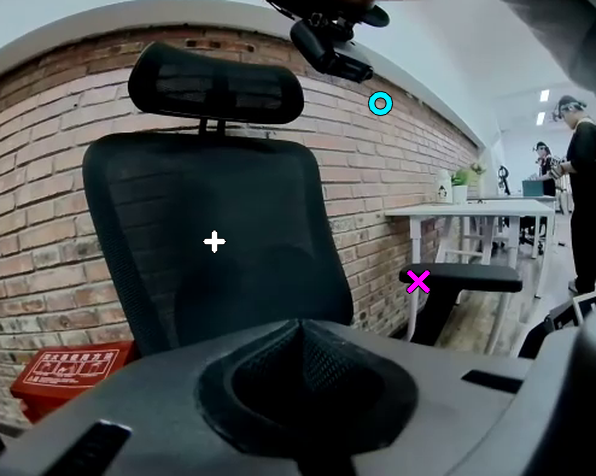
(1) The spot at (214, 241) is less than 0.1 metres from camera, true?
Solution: No.
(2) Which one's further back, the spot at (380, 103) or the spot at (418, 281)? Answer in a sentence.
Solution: Of the spot at (380, 103) and the spot at (418, 281), the one with the larger depth is the spot at (380, 103).
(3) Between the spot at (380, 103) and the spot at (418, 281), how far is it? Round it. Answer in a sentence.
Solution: The direct distance between the spot at (418, 281) and the spot at (380, 103) works out to 0.93 metres.
